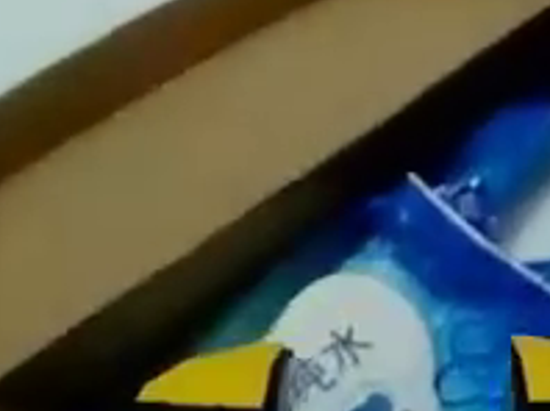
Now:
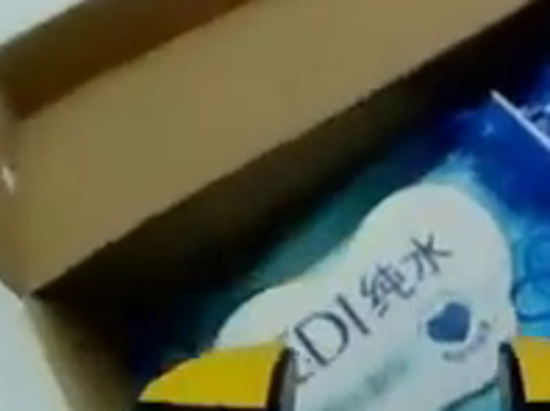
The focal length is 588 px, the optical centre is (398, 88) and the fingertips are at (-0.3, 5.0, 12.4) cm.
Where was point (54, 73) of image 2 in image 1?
out of view
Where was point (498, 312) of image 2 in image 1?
[421, 401]
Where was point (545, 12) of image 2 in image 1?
[476, 74]
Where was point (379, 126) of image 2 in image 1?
[288, 220]
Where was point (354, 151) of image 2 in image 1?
[261, 249]
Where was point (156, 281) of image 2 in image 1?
[89, 382]
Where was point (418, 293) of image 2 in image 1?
[339, 385]
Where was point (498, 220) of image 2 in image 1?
[419, 308]
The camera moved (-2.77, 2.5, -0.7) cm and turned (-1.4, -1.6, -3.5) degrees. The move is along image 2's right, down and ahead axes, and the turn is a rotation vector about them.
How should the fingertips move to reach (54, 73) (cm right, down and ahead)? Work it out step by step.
Same point in image 1: out of view, so can't triangulate
Depth by eye ≈ 25.7 cm
Right of the camera ≈ -17.2 cm
Down from the camera ≈ -0.8 cm
Offset = (right, down, depth) - fingertips = (-17.2, -0.8, 25.7) - (-0.3, 5.0, 12.4) = (-16.9, -5.8, 13.3) cm
Is that point where the fingertips would close? no
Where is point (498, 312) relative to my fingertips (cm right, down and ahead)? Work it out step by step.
Same point in image 1: (421, 401)
Lens distortion: too large to triangulate
Depth by eye ≈ 18.7 cm
Right of the camera ≈ 3.4 cm
Down from the camera ≈ 7.6 cm
Offset = (right, down, depth) - fingertips = (3.4, 7.6, 18.7) - (-0.3, 5.0, 12.4) = (3.7, 2.6, 6.3) cm
Is that point where the fingertips would close? no
